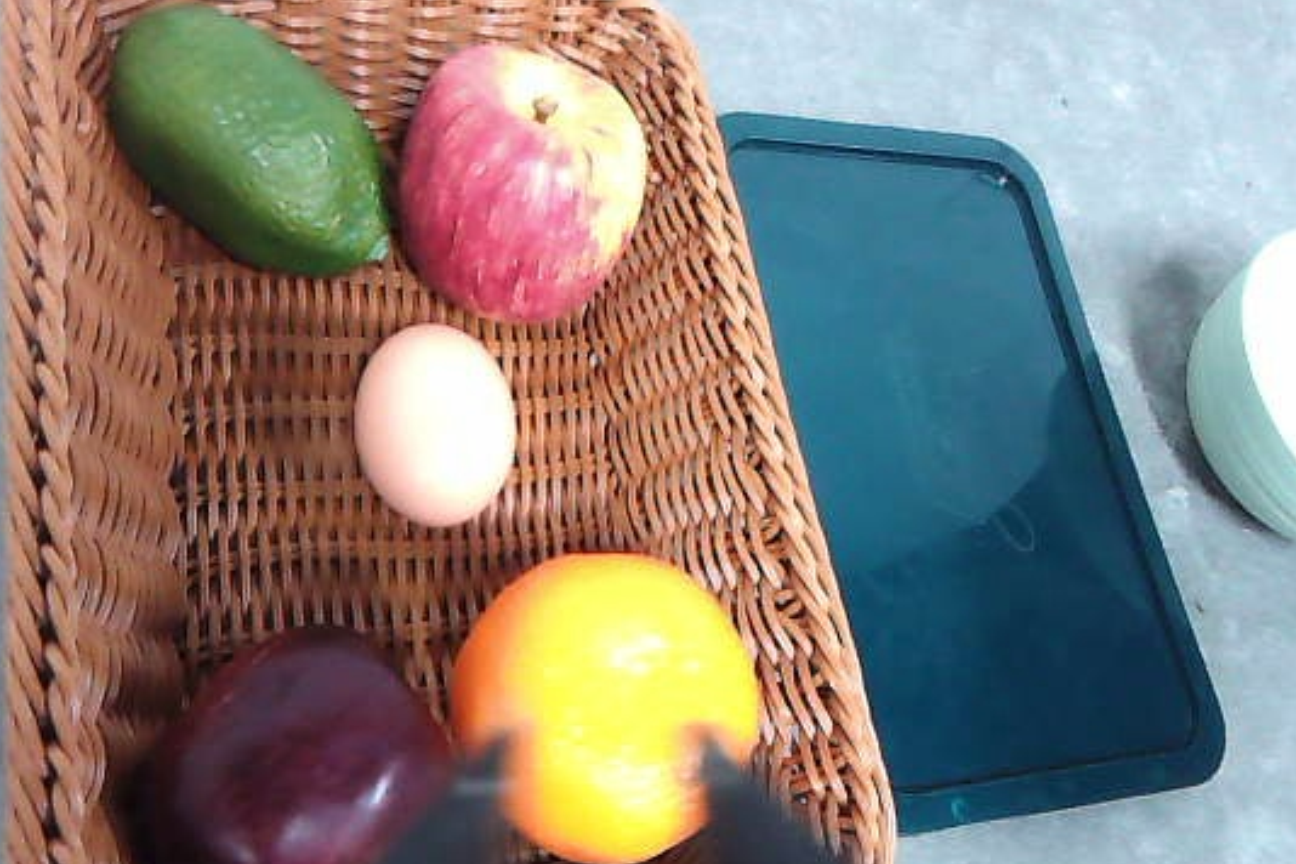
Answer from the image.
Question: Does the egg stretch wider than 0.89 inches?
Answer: Yep

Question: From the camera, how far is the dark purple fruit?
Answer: Approximately 8.9 inches

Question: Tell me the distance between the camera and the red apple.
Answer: Approximately 11.6 inches

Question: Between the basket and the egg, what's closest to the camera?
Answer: The basket

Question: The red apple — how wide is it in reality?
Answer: Approximately 2.7 inches

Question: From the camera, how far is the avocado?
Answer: Approximately 11.4 inches

